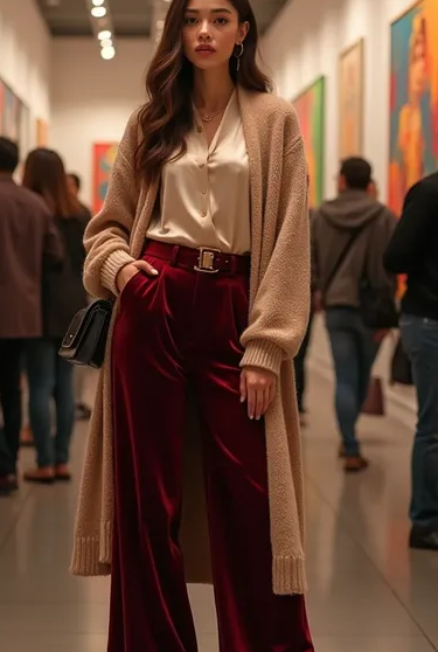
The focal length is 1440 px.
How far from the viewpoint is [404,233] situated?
602 cm

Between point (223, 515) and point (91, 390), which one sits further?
point (91, 390)

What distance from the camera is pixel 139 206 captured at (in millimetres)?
3653

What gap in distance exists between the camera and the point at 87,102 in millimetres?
25205

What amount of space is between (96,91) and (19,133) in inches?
283

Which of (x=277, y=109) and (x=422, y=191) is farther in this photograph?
(x=422, y=191)

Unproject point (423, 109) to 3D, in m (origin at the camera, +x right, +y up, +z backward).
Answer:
(1.46, 1.55, -10.38)

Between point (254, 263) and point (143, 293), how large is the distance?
0.93 ft

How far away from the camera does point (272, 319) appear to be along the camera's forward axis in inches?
137

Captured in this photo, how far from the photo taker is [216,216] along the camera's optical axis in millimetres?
3564

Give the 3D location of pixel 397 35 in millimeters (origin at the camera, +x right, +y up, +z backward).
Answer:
(1409, 2288, -11442)

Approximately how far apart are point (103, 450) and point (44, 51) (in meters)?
20.4

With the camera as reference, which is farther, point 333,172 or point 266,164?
point 333,172

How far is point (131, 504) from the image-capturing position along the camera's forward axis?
3.60 metres

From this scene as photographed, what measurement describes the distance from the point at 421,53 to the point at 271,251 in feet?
24.0

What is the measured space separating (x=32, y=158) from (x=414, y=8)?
4.17 metres

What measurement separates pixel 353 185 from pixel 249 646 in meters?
5.32

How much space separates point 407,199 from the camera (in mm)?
6094

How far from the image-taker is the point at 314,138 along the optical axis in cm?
1685

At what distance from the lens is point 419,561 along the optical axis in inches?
235

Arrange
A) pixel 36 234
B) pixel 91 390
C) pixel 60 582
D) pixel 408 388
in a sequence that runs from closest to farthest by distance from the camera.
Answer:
pixel 60 582 < pixel 36 234 < pixel 408 388 < pixel 91 390

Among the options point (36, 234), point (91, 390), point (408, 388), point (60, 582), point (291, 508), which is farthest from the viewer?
point (91, 390)

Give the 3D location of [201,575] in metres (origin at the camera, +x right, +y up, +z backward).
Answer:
(-0.05, -0.65, -3.72)
